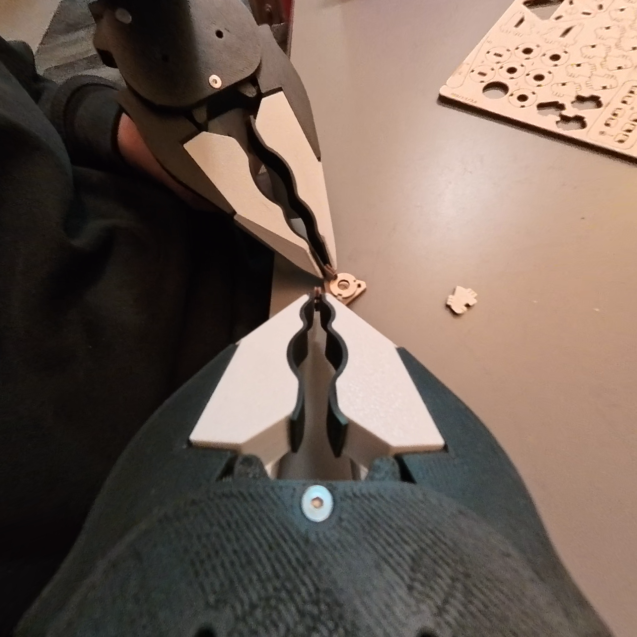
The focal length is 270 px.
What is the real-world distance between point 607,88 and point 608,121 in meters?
0.028

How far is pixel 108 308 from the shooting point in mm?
154

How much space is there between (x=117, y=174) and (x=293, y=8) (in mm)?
263

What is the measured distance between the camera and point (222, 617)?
1.49 inches

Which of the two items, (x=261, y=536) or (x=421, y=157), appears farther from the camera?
(x=421, y=157)

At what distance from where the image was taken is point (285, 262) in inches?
7.73

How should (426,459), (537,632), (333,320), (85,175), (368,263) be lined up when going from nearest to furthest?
(537,632), (426,459), (333,320), (368,263), (85,175)

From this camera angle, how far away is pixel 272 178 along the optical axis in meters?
0.185

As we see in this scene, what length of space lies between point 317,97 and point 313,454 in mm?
288

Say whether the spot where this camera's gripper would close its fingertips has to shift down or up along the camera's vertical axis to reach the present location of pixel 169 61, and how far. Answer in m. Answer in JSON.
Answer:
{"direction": "up", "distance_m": 0.107}

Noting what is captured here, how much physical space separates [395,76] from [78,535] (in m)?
0.376

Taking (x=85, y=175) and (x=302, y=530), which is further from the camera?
(x=85, y=175)

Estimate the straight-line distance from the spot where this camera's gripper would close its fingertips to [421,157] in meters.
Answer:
0.137

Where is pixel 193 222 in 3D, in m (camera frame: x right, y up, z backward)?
(-0.093, 0.071, -0.199)

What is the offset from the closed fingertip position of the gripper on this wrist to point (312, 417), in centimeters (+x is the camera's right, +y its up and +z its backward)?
(-0.4, -7.4, -0.8)

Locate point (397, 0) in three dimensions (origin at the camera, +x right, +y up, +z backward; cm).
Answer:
(7.4, 29.9, -25.1)

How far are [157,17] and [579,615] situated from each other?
0.233m

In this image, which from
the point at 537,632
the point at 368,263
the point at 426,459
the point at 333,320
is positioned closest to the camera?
the point at 537,632

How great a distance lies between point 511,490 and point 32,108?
0.297 meters

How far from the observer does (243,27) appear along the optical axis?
0.135m

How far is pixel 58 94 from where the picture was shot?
0.641 feet

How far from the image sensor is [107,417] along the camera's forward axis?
0.140 metres

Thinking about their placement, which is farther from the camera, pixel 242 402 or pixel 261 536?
pixel 242 402

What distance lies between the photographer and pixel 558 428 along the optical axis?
0.441ft

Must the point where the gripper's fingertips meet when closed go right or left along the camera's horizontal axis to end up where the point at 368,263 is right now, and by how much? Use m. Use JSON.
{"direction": "right", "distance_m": 0.034}

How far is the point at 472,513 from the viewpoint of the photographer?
4.8 cm

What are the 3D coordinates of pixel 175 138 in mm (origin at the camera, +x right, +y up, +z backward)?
(-72, 90, -134)
